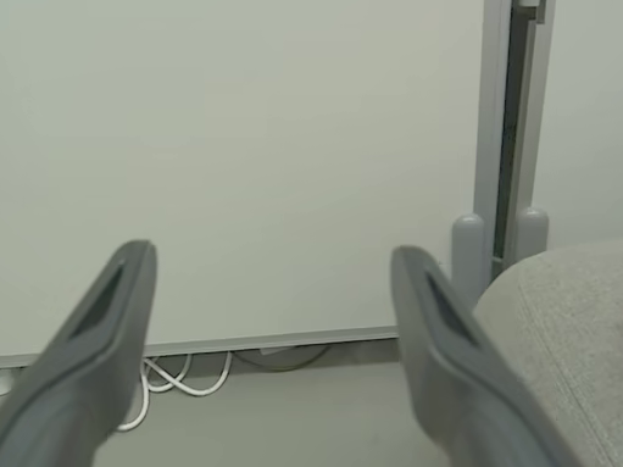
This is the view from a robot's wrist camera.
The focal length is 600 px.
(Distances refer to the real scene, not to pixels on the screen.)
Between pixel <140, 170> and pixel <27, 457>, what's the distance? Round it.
68 cm
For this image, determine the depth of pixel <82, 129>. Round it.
69 cm
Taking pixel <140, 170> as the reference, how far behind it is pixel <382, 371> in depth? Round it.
16 cm
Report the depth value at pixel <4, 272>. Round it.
77 cm
